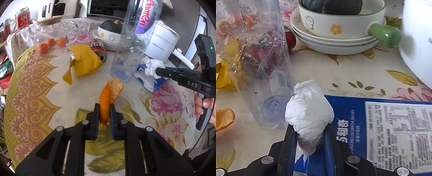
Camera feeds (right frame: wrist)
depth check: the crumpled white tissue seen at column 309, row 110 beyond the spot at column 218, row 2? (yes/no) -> Yes
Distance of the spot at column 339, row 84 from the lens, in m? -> Roughly 0.221 metres
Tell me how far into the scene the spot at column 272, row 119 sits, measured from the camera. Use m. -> Roughly 0.167 metres
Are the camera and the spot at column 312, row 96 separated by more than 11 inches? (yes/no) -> No
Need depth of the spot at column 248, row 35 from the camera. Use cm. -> Roughly 9.2 centimetres
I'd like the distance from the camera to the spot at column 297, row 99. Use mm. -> Roughly 123 millimetres
